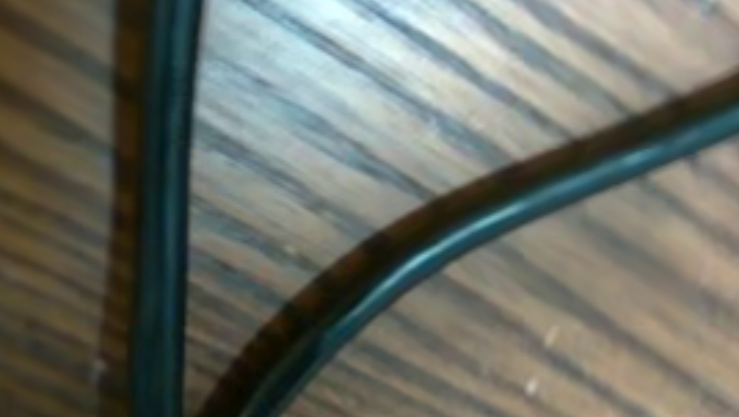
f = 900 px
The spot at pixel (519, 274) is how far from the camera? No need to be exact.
4 in

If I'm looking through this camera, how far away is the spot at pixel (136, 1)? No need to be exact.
3 in

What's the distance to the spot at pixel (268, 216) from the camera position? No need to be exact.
3 in

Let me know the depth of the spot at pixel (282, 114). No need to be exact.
3 in

